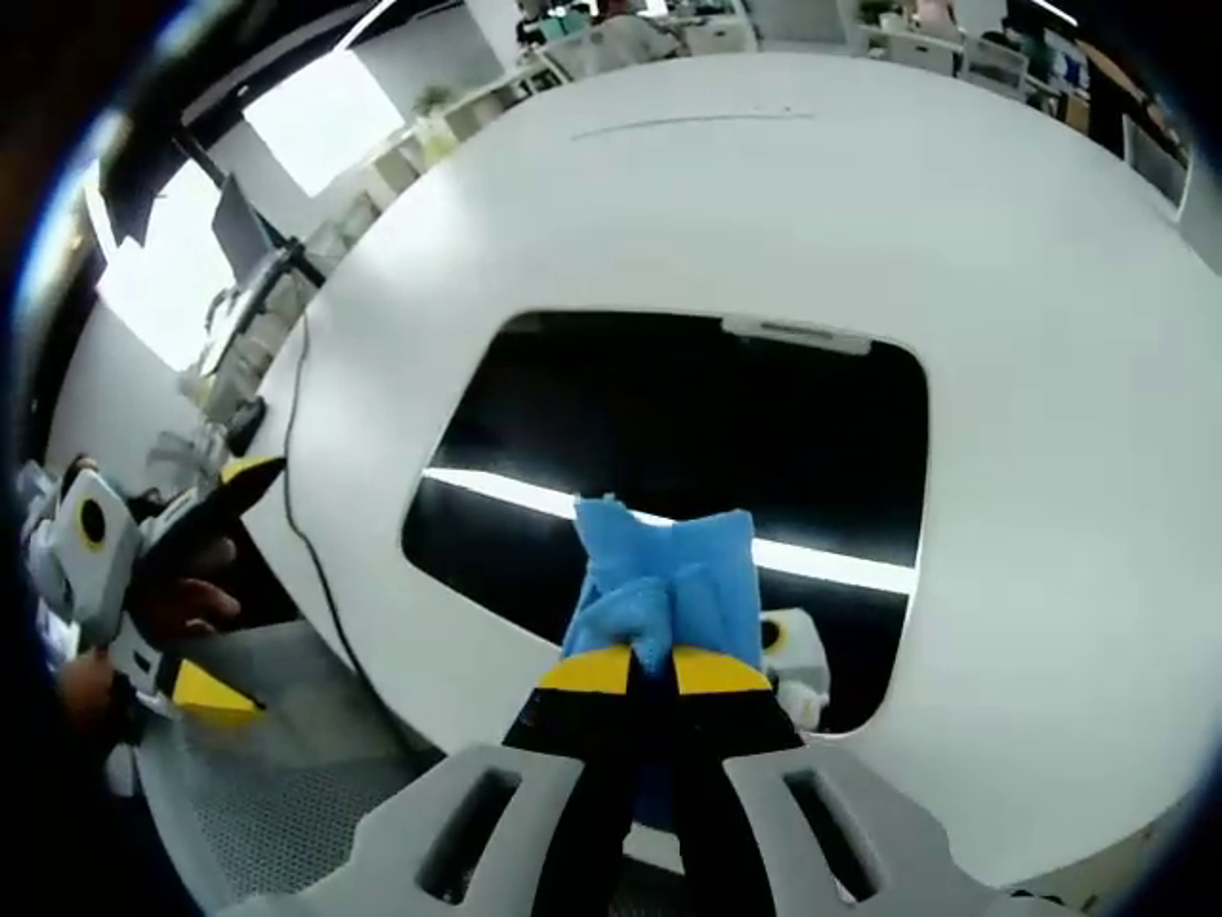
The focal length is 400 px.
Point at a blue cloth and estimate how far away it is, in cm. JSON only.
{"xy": [663, 587], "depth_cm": 10.9}
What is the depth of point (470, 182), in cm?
43.1
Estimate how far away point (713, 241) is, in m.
0.21
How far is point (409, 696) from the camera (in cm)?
15.5
